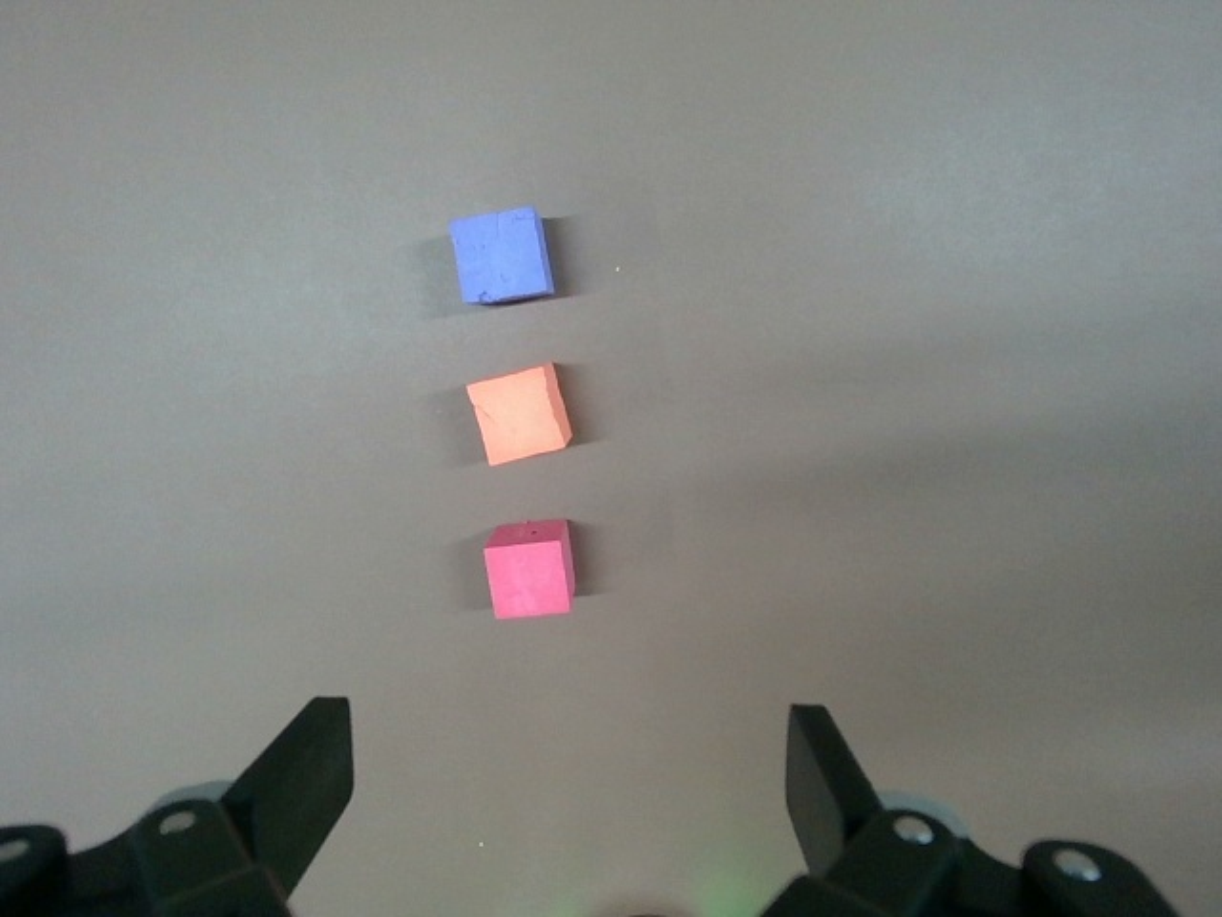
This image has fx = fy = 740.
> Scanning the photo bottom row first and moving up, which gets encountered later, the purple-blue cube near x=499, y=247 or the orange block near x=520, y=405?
the purple-blue cube
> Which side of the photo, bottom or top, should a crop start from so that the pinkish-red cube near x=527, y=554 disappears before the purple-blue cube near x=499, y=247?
bottom
